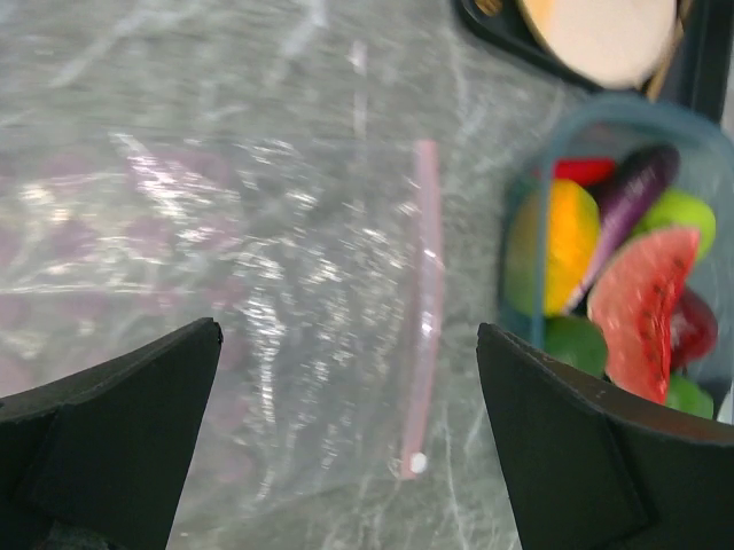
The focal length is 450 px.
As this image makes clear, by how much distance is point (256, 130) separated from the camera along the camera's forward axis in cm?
30.5

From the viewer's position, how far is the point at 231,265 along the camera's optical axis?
11.84 inches

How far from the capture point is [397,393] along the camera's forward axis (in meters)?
0.35

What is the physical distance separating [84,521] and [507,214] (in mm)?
373

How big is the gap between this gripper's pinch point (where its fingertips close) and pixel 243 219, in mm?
181

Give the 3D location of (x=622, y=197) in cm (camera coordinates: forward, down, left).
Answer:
(37.1, -6.7, -21.4)

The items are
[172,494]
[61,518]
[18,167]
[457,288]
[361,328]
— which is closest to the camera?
[61,518]

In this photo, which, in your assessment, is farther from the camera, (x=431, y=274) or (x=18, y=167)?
(x=431, y=274)

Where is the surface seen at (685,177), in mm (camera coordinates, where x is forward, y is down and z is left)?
(444, -101, -320)

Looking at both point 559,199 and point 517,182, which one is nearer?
point 559,199

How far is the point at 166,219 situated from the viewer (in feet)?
0.93

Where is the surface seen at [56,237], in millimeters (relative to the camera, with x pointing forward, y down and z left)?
(261, -24, 181)

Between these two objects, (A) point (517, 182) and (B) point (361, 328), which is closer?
(B) point (361, 328)

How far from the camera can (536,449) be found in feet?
0.32

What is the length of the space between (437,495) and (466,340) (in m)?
0.13

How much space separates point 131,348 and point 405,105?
0.26m

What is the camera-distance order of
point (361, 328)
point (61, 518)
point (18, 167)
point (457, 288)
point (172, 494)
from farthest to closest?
1. point (457, 288)
2. point (361, 328)
3. point (18, 167)
4. point (172, 494)
5. point (61, 518)

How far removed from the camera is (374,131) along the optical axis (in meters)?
0.34

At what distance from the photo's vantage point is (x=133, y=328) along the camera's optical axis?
0.28m

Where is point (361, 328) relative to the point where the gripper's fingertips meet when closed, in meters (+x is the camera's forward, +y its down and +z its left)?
(0.190, 0.020, -0.003)

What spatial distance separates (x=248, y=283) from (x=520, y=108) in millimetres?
282

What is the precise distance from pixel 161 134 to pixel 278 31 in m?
0.11

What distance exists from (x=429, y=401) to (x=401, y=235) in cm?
13.6

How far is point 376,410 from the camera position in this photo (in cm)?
34.5

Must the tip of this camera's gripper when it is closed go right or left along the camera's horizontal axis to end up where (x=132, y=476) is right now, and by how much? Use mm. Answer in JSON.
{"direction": "left", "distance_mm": 44}

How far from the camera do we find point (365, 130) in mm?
337

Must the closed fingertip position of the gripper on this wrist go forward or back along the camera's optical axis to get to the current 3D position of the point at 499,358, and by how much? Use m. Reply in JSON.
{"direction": "back", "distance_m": 0.021}
